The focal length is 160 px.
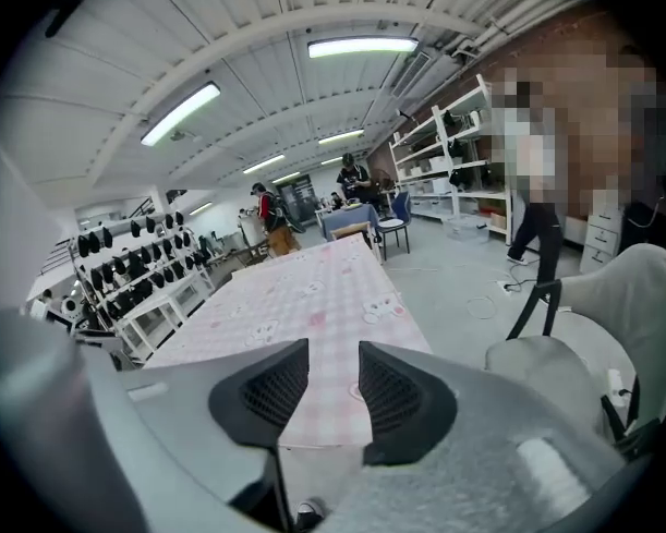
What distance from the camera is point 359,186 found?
7.710 ft

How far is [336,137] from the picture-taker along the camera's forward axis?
349.0 cm

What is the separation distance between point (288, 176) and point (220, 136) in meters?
2.674

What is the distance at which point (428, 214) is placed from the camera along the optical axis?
2.922 m

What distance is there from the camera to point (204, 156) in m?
2.462

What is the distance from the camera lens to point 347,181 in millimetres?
2354

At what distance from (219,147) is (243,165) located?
165.1 cm

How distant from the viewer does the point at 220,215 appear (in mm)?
4572

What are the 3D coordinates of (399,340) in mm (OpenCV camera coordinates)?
(96, 107, 217)

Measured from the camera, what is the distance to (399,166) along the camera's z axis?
11.946 feet

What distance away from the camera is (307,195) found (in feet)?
16.605

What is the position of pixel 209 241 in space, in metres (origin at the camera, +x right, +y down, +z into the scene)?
(-4.016, -0.808, 4.603)

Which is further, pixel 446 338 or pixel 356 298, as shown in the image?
pixel 446 338

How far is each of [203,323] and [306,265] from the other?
1.383 feet

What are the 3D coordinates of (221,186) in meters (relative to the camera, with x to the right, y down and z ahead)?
(-3.459, -2.467, 4.241)

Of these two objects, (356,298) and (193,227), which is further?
(193,227)

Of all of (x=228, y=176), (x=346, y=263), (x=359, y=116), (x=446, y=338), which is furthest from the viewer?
(x=228, y=176)

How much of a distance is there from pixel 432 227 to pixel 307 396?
10.817 feet

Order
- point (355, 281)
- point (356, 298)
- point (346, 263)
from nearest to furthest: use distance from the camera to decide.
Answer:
point (356, 298) → point (355, 281) → point (346, 263)

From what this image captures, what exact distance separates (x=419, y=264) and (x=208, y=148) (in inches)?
167.77

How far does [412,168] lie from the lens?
10.305 feet

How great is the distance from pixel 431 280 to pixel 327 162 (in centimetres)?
500.4
